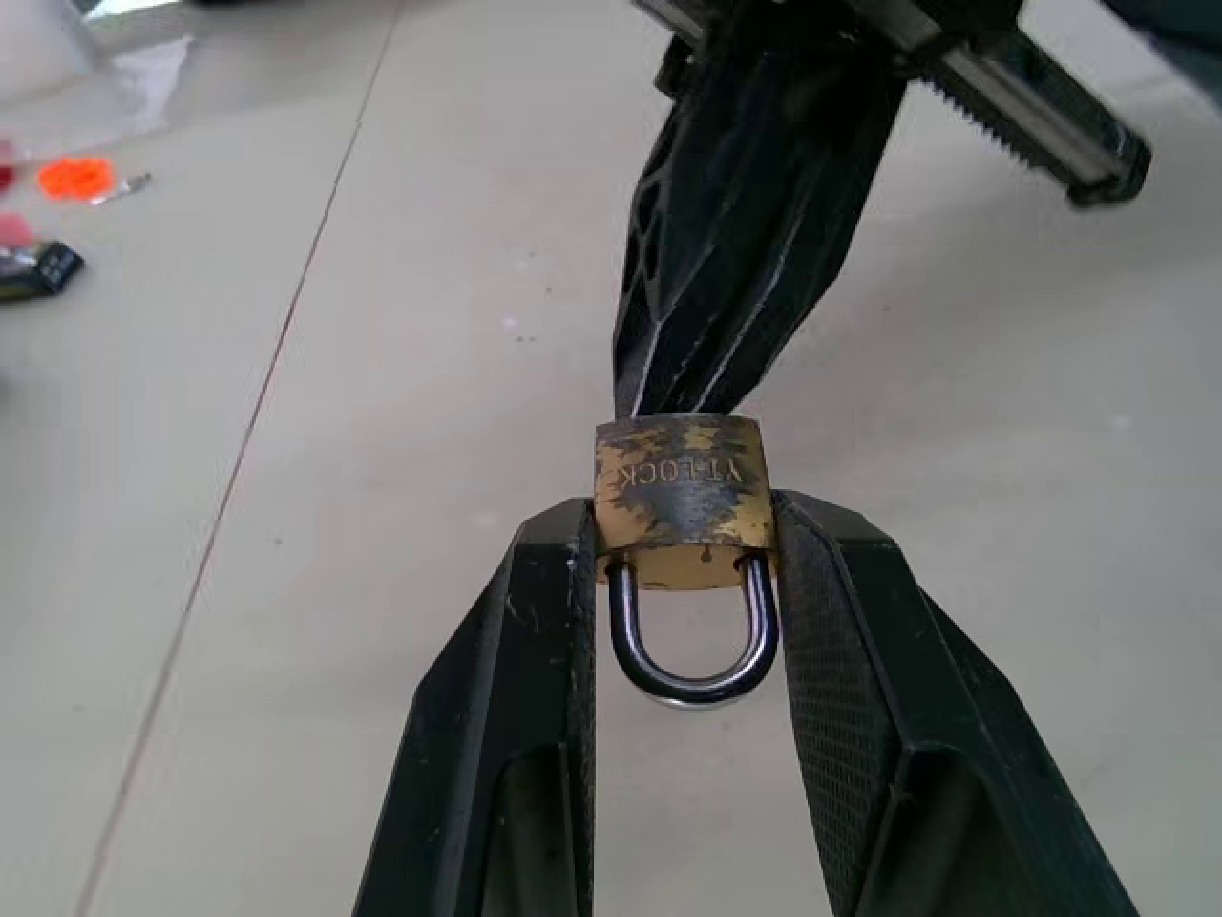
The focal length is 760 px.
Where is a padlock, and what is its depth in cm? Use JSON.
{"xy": [680, 478], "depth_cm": 9.5}
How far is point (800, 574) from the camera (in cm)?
8.6
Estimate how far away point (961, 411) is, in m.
0.220
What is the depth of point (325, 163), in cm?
40.5
